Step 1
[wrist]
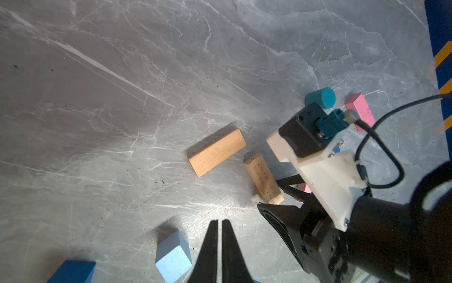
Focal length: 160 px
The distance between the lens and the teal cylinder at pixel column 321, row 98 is 0.232 m.
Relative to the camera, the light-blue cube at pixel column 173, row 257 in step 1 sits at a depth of 0.171 m.
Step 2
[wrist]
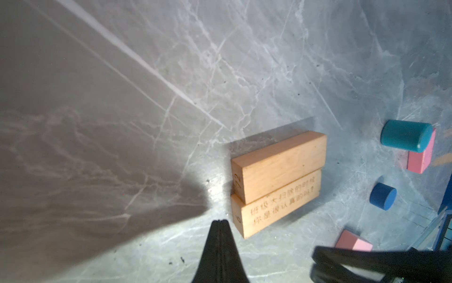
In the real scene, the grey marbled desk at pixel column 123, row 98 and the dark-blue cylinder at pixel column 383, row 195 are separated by 0.298 m, point to point.
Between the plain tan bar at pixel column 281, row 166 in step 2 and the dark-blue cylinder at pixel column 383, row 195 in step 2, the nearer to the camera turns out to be the plain tan bar.
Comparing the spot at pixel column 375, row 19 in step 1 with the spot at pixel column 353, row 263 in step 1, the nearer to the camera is the spot at pixel column 353, row 263 in step 1.
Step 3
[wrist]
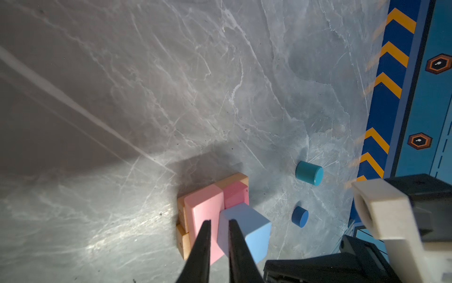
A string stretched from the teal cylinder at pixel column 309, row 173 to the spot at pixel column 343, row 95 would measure 0.196 m.
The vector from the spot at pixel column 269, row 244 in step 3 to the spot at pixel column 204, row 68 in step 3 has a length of 0.261 m.
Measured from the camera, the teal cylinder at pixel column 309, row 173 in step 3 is 0.246 m away.
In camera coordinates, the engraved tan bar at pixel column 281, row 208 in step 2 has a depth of 0.115 m.
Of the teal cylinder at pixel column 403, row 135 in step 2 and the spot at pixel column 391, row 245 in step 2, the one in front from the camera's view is the teal cylinder at pixel column 403, row 135 in step 2.
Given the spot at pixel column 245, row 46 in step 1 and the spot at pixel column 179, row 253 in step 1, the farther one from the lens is the spot at pixel column 245, row 46 in step 1.
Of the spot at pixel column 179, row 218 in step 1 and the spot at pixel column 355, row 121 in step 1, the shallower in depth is the spot at pixel column 355, row 121 in step 1.
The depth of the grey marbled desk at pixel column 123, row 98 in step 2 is 0.072 m.
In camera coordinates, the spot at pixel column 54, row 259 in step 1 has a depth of 0.164 m.
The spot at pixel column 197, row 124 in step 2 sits 0.090 m from the camera.
